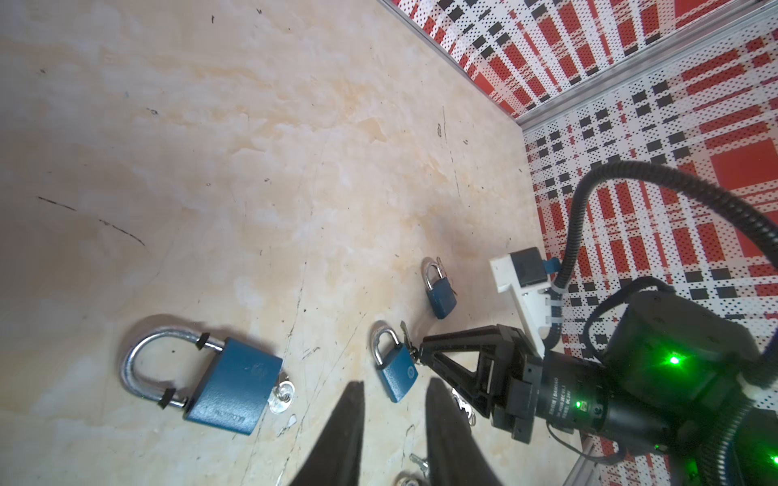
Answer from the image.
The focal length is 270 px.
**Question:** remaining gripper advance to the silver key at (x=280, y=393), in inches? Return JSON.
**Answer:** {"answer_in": 2.8}

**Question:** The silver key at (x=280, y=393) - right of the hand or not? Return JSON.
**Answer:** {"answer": false}

